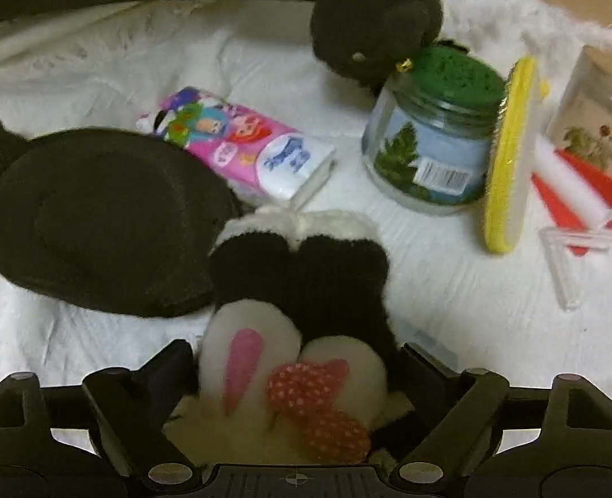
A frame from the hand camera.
1. What is the depth value of the green-lidded jar at pixel (436,140)?
20.4 cm
2. Distance, the green-lidded jar at pixel (436,140) to the tissue pack at pixel (248,145)?
10.0 cm
3. Point (610,472) — depth?
5.1 cm
4. Tell me the distance between the camera and the black plush at pixel (373,20).
20.3 cm
5. Say which is more distant from the camera: the tissue pack at pixel (248,145) or the black-and-white plush toy at pixel (300,304).
the tissue pack
6. What distance separates point (216,362) from the camera?
11.8 cm
7. which is nearer, point (460,340) or point (382,127)
point (460,340)
